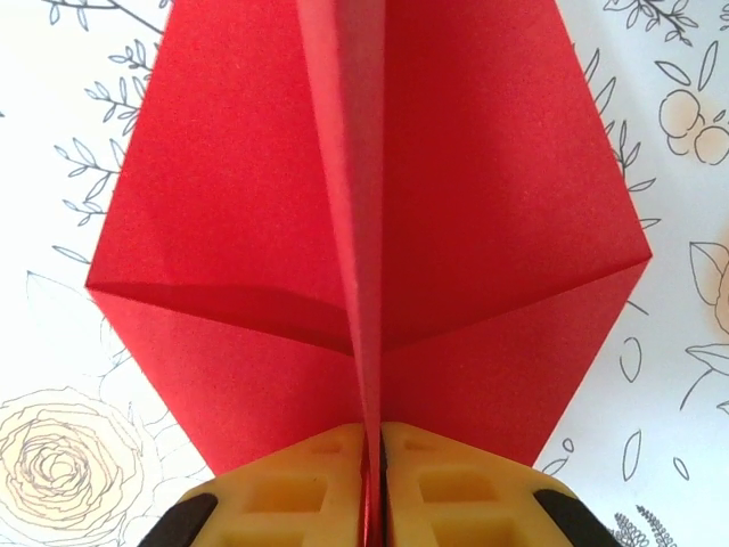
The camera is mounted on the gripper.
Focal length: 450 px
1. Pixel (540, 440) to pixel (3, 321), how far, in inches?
approx 4.6 inches
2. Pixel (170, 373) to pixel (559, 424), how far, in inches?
approx 3.4 inches
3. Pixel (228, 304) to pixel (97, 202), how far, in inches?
approx 1.4 inches
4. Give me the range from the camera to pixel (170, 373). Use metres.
The camera is 0.086 metres from pixel (170, 373).
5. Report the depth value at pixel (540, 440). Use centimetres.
Looks like 9.6 centimetres.
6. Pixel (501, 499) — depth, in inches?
Approximately 2.4 inches.
